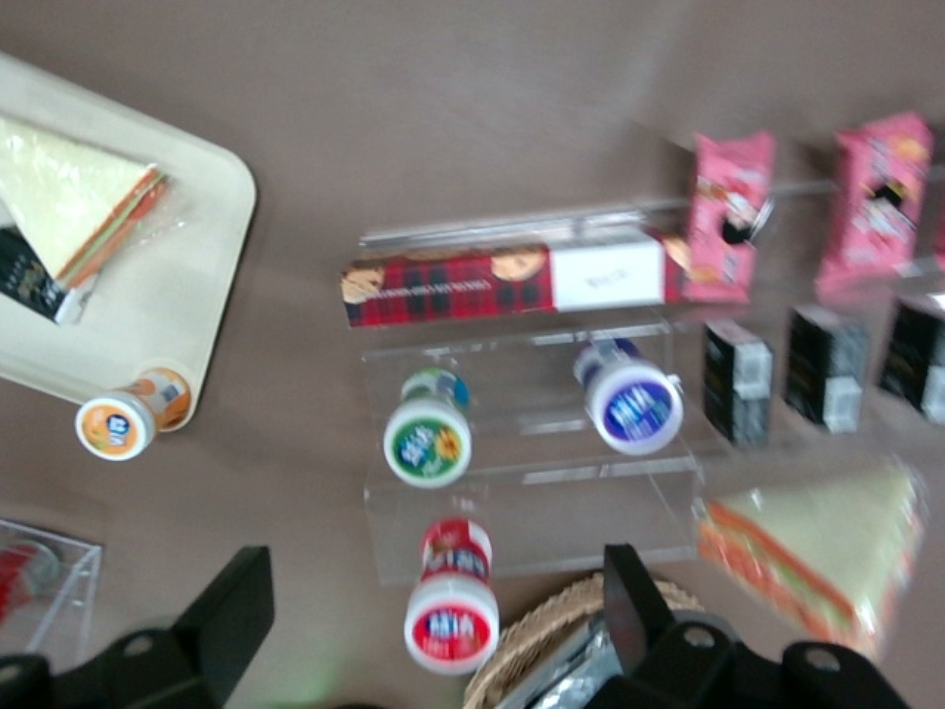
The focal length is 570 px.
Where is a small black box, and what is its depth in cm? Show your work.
Position in the image: (736, 375)
Opposite edges: (737, 325), (737, 443)
Apparent size = 443 - 325 = 118 px
Physical size ≈ 8.1 cm
Distance from the camera = focal length · physical size / apparent size = 570 · 8.1 / 118 = 39.1 cm
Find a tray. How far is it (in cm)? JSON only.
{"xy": [163, 291], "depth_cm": 50.0}
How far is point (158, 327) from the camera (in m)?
0.51
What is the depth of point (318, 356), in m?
0.52
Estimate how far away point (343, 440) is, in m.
0.54
